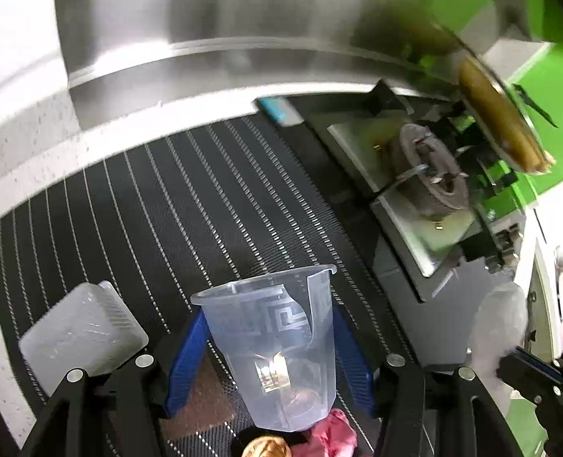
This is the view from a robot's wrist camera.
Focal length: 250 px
Query: So how far away from us is the surface at 159,199 in this picture? Round it. Spell it out.
Result: Seventeen centimetres.
Query: So how far away from us is the surface at 75,226 in this picture? Round it. Spell it out.
Result: Fourteen centimetres.
Query: So how far away from us is the surface at 233,266 in this picture? Round it. Spell it out.
Result: Seventeen centimetres.
Query: So how far away from us is the surface at 434,194 in this picture? Round it. Spell it out.
Result: Twenty-two centimetres.
Query: So how far away from us is the surface at 254,55 in this picture? Round it. Spell it out.
Result: Twenty-two centimetres.
Query: So how far away from us is the surface at 404,341 in this picture? Round it. Spell it out.
Result: Nineteen centimetres.
Query: The surface at 233,266 to the surface at 434,194, how far? Round it. Spell it out.
Result: Twenty centimetres.
Query: Determine the distance from the surface at 159,199 to the surface at 404,341. Round it. Spell it out.
Result: Twenty-four centimetres.
